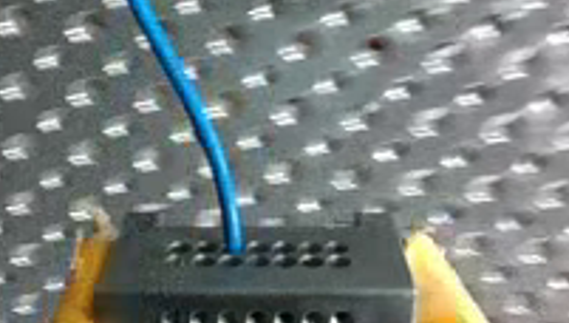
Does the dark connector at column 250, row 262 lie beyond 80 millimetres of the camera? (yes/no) Yes
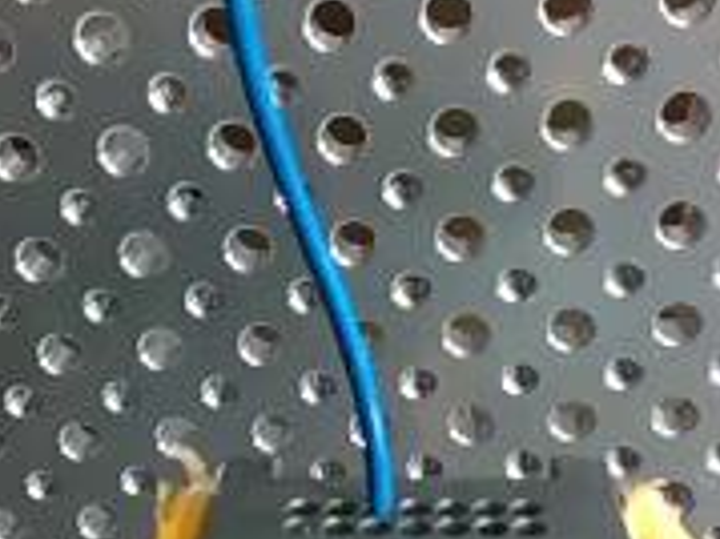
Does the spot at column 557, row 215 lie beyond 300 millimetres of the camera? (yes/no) No
